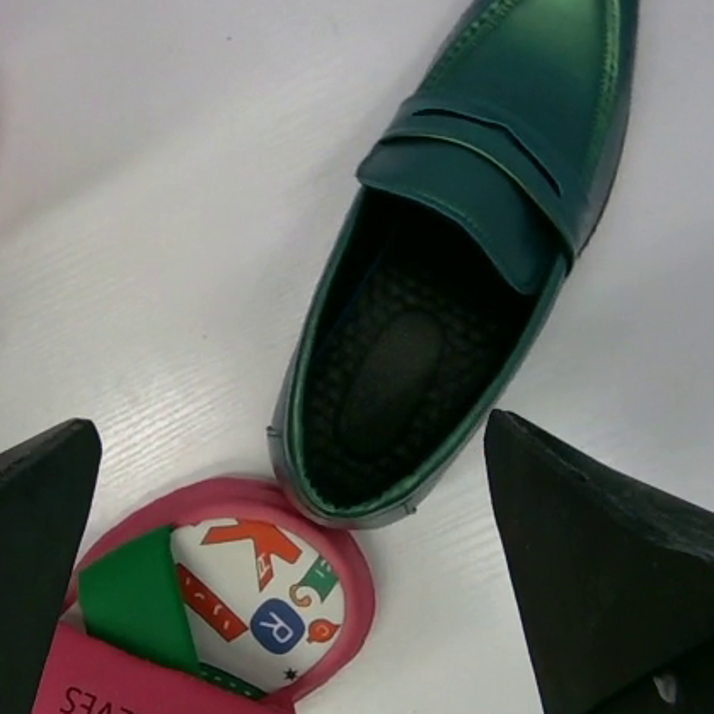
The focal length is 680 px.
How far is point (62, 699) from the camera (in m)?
0.251
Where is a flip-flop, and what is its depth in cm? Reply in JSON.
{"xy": [220, 605], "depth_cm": 29.0}
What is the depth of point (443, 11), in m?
0.333
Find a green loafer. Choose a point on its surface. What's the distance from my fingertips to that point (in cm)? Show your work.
Where the fingertips would meet: at (289, 432), depth ≈ 14.9 cm
Green loafer: at (486, 179), depth ≈ 23.9 cm
Forward = object depth − fingertip depth = 23.9 − 14.9 = 9.0 cm
Right of the fingertips ≈ 6.7 cm
Down from the fingertips ≈ -7.8 cm
Straight-line distance = √(forward² + right² + down²) = √(9.0² + 6.7² + (-7.8)²) = 13.7 cm
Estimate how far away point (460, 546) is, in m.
0.314
